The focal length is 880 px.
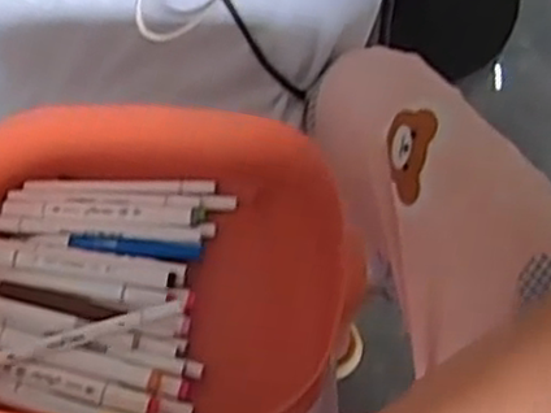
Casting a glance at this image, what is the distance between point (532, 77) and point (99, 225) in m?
0.751

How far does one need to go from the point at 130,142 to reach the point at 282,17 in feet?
0.523

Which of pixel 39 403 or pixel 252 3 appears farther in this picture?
pixel 252 3

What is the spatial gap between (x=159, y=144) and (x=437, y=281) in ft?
0.716

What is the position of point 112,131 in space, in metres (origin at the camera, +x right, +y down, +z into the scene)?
(-0.115, -0.053, 0.617)

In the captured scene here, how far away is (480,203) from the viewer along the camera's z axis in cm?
60.9

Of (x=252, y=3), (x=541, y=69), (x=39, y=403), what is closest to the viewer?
(x=39, y=403)

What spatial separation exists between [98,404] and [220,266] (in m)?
0.129

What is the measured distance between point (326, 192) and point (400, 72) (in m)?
0.109

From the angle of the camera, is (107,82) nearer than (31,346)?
No

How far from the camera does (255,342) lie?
24.17 inches

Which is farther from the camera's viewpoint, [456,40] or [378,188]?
[456,40]

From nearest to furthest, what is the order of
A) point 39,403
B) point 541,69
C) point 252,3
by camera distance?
point 39,403 < point 252,3 < point 541,69

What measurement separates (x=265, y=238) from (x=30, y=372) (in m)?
0.184

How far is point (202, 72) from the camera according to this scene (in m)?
0.706

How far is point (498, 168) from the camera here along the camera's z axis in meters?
0.611

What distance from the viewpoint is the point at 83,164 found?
2.116 ft

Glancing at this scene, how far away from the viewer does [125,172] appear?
2.156ft

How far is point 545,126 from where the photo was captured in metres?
1.182

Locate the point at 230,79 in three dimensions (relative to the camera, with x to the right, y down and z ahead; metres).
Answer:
(-0.036, -0.102, 0.711)

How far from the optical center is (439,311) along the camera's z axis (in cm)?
62.4

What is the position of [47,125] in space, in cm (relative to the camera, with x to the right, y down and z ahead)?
(-15.8, -5.6, 60.3)

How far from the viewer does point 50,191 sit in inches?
26.07
